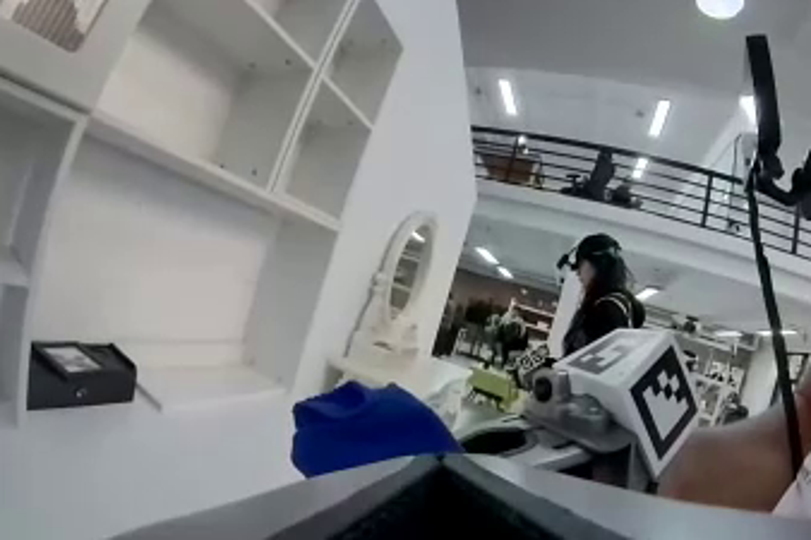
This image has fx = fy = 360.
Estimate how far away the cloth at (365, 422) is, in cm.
17.9
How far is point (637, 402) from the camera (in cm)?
17.9
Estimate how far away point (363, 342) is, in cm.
172.6
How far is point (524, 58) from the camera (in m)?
4.846
